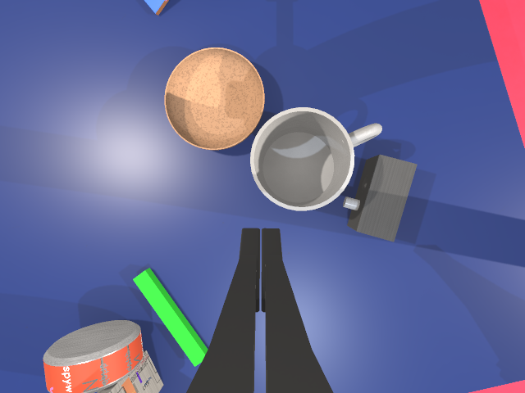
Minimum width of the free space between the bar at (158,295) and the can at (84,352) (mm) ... 21 mm
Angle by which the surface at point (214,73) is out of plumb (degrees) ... 62 degrees
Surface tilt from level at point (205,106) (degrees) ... 0 degrees
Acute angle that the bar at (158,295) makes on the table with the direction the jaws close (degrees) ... 53 degrees
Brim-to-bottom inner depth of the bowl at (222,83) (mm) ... 24 mm
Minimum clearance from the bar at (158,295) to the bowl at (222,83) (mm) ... 147 mm
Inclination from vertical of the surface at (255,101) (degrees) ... 52 degrees
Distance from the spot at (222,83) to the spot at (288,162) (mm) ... 112 mm
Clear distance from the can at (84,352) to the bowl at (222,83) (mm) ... 198 mm
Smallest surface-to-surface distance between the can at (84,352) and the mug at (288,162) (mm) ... 194 mm
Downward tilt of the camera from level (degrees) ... 85 degrees
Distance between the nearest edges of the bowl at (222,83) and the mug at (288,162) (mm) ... 17 mm
